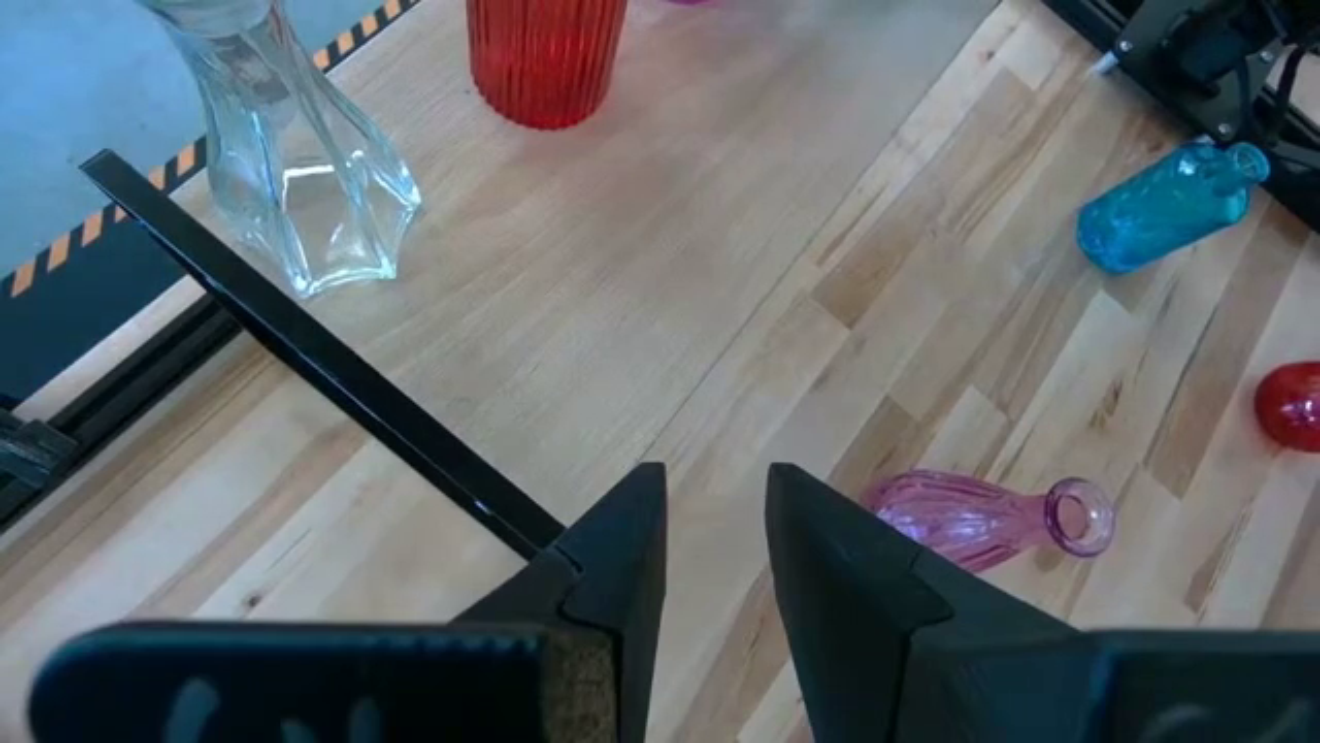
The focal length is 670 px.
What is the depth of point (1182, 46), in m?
0.55
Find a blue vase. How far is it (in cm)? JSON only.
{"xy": [1184, 197], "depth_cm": 44.6}
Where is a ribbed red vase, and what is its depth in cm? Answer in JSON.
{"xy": [543, 42], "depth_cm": 24.2}
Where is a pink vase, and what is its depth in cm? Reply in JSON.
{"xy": [978, 523], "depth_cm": 34.1}
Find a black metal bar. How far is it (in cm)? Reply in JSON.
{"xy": [269, 312], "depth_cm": 21.2}
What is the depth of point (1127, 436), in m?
0.48
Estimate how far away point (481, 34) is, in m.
0.25
